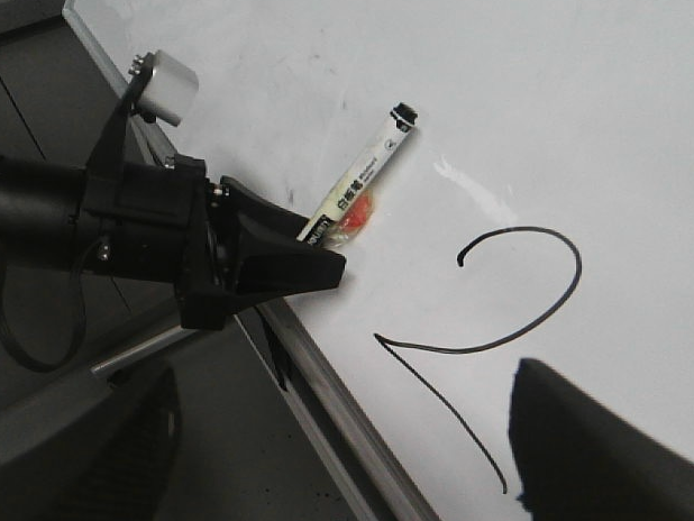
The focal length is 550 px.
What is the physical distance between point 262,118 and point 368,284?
0.18 m

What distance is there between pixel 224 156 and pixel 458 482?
1.002 feet

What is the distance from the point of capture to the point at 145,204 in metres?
0.27

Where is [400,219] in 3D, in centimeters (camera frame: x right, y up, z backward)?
(3.2, 2.4, -32.5)

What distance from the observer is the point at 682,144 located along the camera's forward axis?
233mm

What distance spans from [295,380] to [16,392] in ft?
3.98

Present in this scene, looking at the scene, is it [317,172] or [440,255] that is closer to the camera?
[440,255]

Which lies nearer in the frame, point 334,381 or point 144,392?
point 144,392

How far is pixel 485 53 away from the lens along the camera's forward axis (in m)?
0.31

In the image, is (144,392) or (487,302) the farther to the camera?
(487,302)

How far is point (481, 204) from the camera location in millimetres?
292

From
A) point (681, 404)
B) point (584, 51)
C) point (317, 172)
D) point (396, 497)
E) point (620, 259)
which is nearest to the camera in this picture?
point (681, 404)

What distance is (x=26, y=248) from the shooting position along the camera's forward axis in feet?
0.84

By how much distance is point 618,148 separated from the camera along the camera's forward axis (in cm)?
25.0

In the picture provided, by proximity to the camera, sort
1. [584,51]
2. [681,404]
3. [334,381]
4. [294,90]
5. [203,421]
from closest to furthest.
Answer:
1. [681,404]
2. [584,51]
3. [334,381]
4. [294,90]
5. [203,421]

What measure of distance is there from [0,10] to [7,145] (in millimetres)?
206

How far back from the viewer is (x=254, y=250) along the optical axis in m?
0.28

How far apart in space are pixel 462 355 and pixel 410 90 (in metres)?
0.17

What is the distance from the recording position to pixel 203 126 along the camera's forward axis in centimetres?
47.9

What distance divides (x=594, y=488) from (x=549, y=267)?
7.64 inches

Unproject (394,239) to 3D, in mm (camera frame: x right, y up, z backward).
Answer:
(28, 12, -326)

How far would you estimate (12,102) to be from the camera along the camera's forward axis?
2.756 ft

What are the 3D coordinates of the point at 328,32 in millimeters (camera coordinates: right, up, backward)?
(-13, 166, -398)
